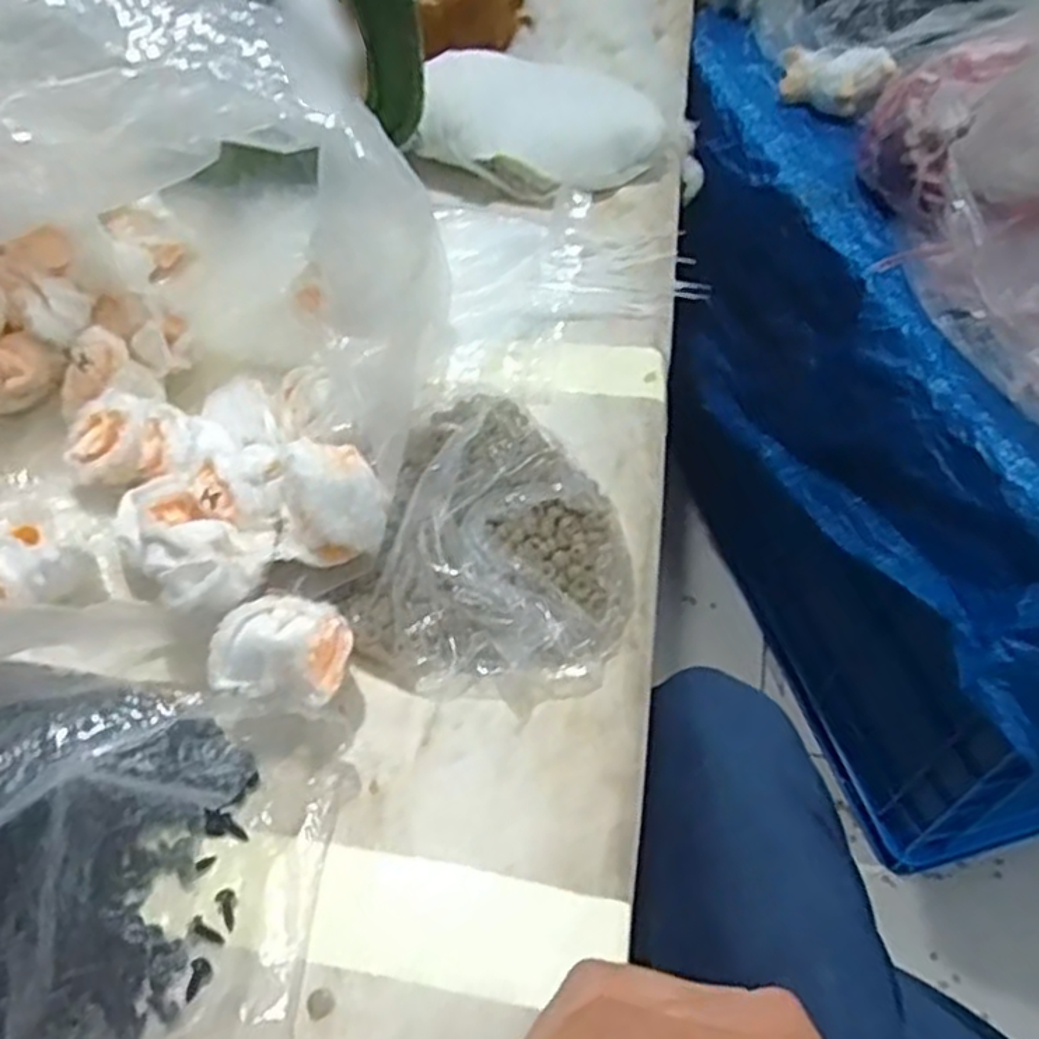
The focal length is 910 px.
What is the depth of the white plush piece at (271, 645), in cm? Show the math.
Opposite edges: (208, 652), (352, 652)
True size ≈ 6.1 cm
Size in the image = 352 - 208 = 144 px
Distance = focal length * true size / size in the image = 910 * 6.1 / 144 = 38.5 cm
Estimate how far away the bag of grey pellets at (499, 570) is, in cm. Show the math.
Opposite edges: (523, 408), (386, 679)
True size ≈ 14.8 cm
Size in the image = sqrt((523 - 386)^2 + (679 - 408)^2) = 304 px
Distance = focal length * true size / size in the image = 910 * 14.8 / 304 = 44.3 cm
